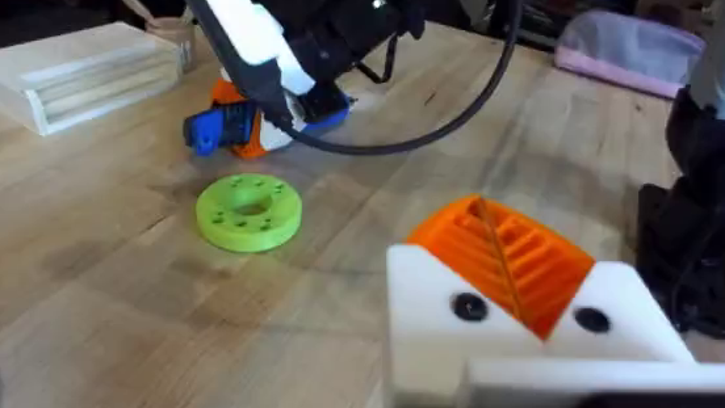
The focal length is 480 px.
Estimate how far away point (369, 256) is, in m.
0.404
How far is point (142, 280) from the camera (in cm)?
35.6
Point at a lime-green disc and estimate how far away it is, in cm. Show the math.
Pixel: (250, 202)
Edge pixels: (196, 213), (301, 213)
Size in the image = 301 - 196 = 105 px
Real size ≈ 8.6 cm
Depth = focal length * real size / size in the image = 480 * 8.6 / 105 = 39.3 cm
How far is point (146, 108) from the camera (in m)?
0.559
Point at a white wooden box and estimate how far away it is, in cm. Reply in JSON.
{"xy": [57, 80], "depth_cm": 49.9}
